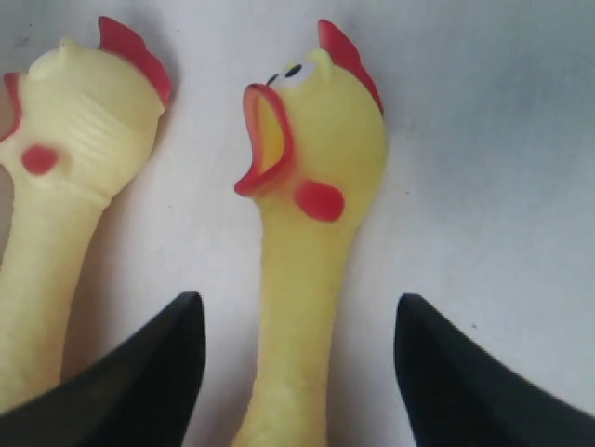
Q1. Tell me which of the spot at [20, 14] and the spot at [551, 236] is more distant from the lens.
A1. spot at [20, 14]

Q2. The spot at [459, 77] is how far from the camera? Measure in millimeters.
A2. 169

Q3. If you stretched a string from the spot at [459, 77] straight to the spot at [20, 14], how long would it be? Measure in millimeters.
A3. 208

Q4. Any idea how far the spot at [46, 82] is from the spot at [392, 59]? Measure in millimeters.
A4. 127

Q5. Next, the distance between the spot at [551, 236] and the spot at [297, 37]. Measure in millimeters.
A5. 120

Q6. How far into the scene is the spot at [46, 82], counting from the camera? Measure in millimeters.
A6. 166

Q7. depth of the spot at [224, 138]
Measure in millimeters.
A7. 188

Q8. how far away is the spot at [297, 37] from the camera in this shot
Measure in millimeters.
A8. 187

